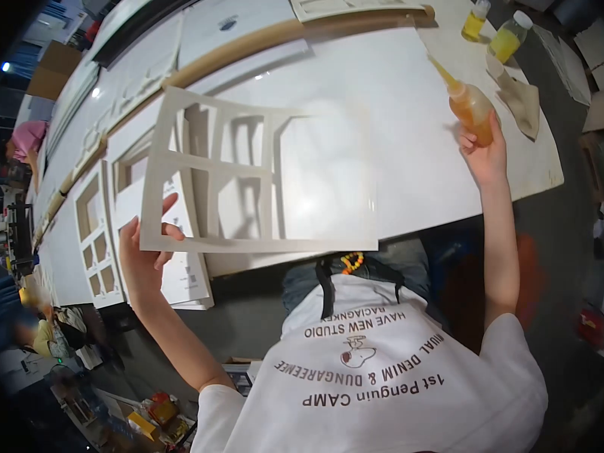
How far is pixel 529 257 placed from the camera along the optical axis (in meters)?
0.56

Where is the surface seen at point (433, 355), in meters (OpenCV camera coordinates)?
(0.147, 0.149, 0.204)

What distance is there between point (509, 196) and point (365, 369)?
0.33 meters

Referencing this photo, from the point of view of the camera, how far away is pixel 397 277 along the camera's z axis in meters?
0.39

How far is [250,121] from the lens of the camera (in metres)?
0.42

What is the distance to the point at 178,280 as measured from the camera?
0.37 metres

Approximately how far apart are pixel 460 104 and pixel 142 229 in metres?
0.43

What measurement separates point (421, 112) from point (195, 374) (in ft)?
1.95

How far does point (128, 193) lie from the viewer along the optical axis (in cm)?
42.8

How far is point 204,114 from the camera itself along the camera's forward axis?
0.46 m

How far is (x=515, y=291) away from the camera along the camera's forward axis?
0.25 m

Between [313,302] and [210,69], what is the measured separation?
554mm

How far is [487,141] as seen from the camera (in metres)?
0.24

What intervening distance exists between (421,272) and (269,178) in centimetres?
34.5

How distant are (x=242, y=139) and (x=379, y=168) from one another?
26.4 centimetres

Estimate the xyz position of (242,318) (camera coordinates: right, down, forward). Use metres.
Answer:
(-0.387, 0.577, 1.355)

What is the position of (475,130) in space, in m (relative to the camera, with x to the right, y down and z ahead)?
(0.239, -0.136, 0.235)

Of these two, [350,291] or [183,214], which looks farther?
[350,291]

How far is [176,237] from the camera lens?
25.2cm
